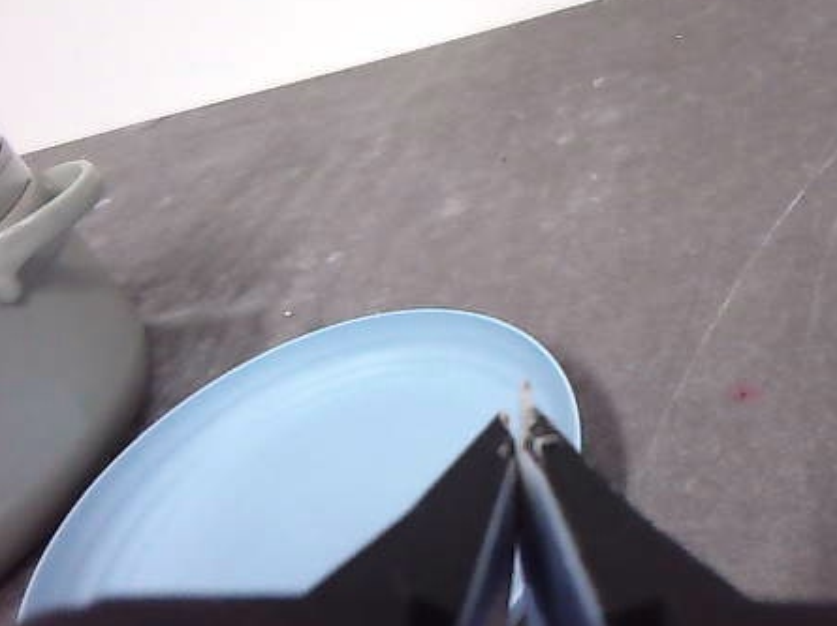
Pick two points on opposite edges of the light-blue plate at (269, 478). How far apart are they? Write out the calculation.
Physical size ≈ 19.7 cm
Edge pixels: (19, 611), (533, 340)
Size in the image = √((533 - 19)² + (611 - 340)²) = 581 px
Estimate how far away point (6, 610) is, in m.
0.32
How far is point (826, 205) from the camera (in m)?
0.38
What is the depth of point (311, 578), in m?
0.28
